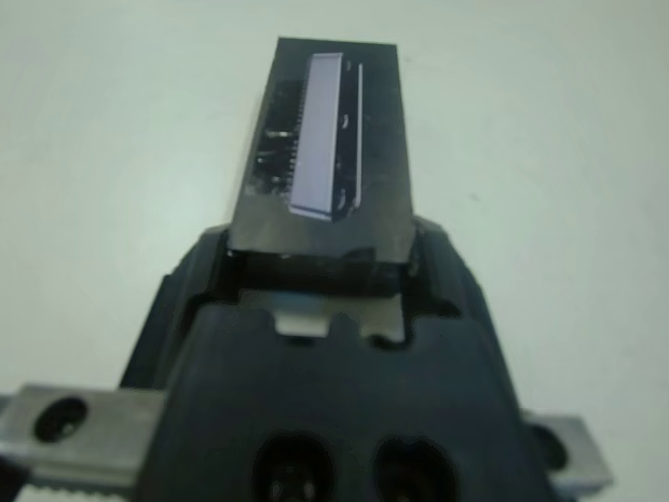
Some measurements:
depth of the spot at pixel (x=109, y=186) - 5.1 in.
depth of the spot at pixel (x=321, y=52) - 5.6 in.
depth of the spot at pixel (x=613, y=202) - 5.9 in.
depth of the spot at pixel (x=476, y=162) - 6.1 in.
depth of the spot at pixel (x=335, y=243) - 3.7 in.
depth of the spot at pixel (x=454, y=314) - 3.0 in.
